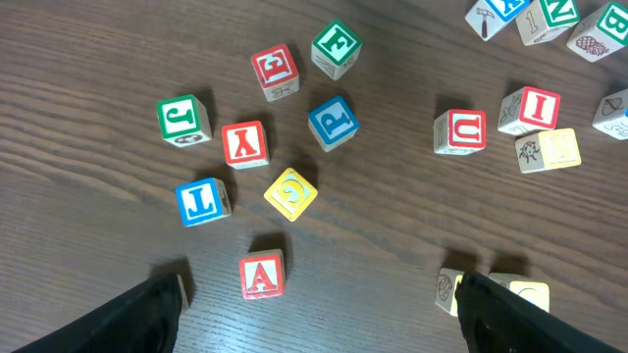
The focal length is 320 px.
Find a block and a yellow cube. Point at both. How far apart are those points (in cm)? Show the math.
Block: at (337, 44), depth ≈ 25.2 cm
Yellow cube: at (548, 152), depth ≈ 24.8 cm
Difference in the image plane ≈ 18.6 cm
Depth difference = 25.2 - 24.8 = 0.4 cm
Distance = √(difference in the image plane² + depth difference²) = √(18.6² + 0.4²) = 18.6 cm
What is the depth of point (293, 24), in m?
0.28
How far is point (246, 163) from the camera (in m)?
0.24
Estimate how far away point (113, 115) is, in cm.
27.1
